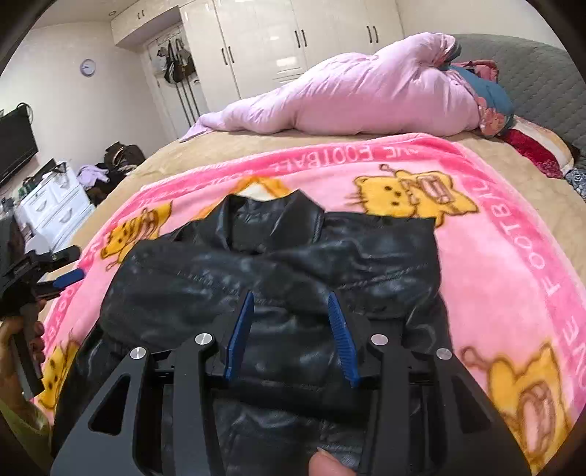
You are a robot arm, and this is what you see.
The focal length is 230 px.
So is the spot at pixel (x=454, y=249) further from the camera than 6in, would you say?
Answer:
Yes.
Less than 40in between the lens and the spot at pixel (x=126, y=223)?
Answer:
Yes.
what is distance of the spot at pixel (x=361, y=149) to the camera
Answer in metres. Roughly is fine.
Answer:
Approx. 0.47m.
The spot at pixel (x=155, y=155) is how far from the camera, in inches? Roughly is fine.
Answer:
Approx. 47in.
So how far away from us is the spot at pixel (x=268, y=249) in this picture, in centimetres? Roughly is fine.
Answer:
Approx. 28cm.
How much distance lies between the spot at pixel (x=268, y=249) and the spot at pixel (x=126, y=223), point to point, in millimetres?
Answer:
Approx. 427mm.
